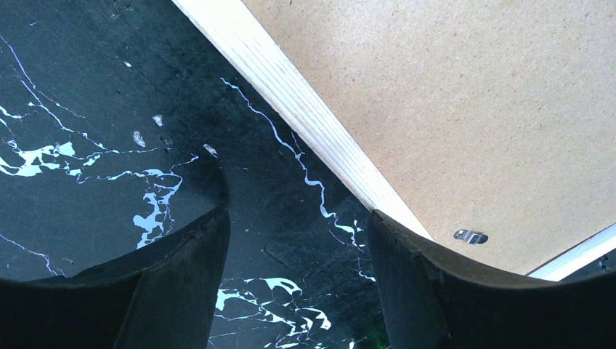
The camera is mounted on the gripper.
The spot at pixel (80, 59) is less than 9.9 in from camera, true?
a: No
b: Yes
b: Yes

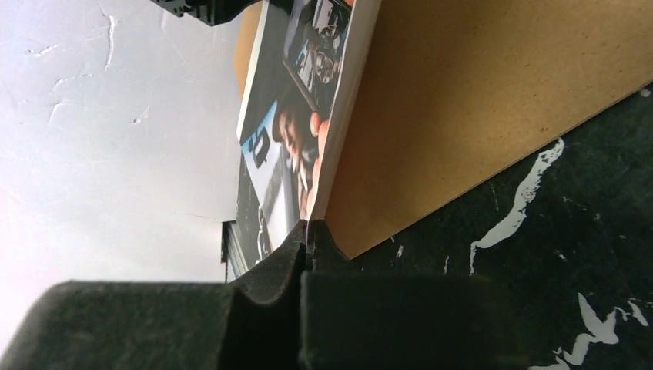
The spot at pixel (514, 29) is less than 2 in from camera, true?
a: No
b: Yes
a: No

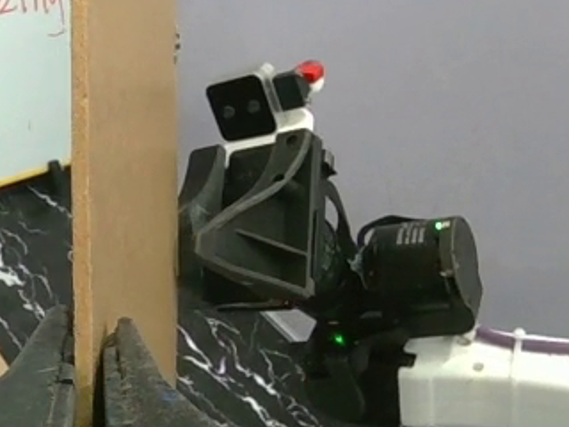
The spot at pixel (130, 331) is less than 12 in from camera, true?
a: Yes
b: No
a: Yes

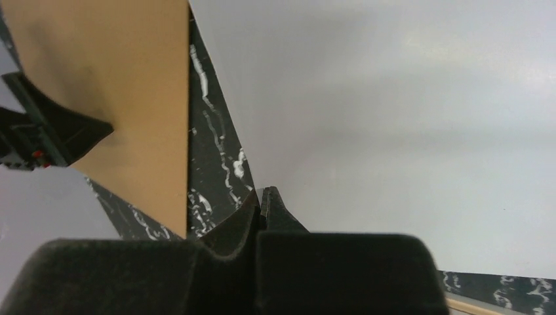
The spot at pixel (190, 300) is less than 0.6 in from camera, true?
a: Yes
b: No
b: No

